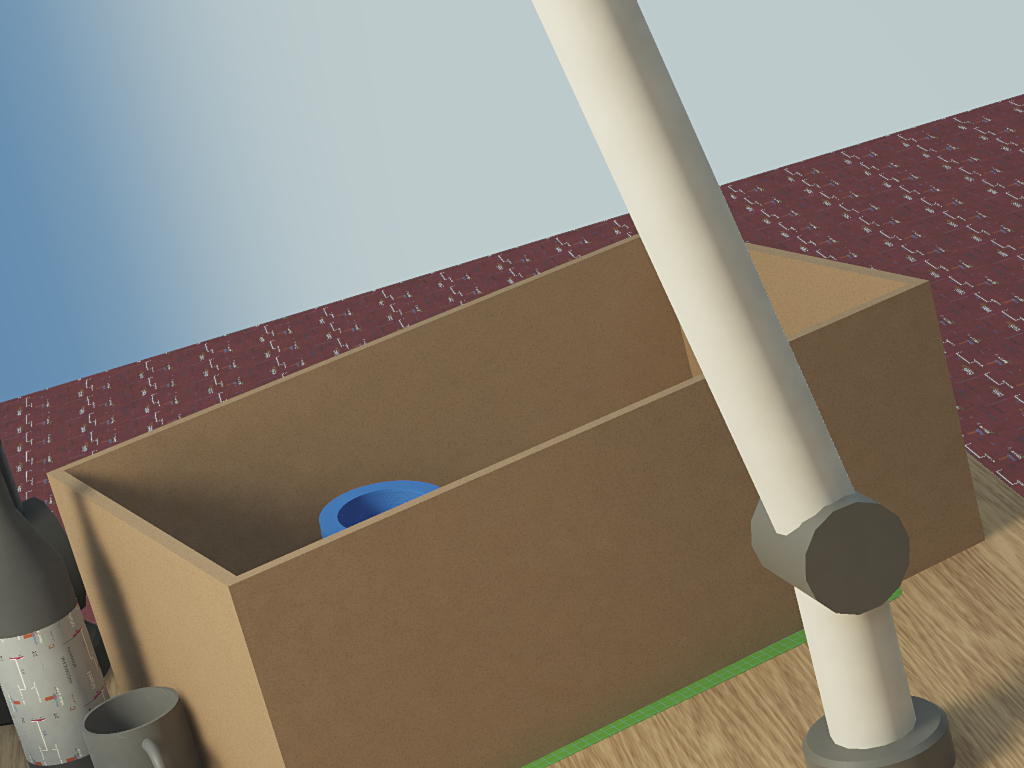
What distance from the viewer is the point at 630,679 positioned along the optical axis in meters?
1.896

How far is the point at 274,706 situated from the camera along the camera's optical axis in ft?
5.786

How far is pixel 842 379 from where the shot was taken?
6.370ft

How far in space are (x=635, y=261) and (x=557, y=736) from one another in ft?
1.844

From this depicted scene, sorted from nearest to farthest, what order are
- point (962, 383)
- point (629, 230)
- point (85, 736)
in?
point (85, 736), point (962, 383), point (629, 230)

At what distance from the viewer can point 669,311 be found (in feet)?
7.608

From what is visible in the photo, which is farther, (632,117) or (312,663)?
(312,663)

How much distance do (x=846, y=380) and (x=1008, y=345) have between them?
3.253 m

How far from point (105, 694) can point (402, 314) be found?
447.2 centimetres

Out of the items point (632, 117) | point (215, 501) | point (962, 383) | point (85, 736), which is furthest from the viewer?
point (962, 383)

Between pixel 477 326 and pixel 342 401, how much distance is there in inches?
5.50

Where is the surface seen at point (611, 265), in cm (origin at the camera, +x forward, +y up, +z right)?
(228.3, 10.5, 8.8)

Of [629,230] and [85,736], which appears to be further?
[629,230]

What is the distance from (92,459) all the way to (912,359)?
2.172ft

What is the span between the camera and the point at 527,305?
2.250 metres

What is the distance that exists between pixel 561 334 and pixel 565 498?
44.4cm

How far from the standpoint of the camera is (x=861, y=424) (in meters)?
1.956

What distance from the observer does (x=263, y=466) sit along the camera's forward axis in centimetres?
215.7

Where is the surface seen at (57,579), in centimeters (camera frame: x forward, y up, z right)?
(195.8, -14.9, -34.6)

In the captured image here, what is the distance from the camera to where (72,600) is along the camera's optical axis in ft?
6.476

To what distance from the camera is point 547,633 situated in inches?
73.08

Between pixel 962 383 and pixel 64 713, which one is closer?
pixel 64 713

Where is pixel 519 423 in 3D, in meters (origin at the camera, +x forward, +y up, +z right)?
(2.265, -0.035, 0.007)
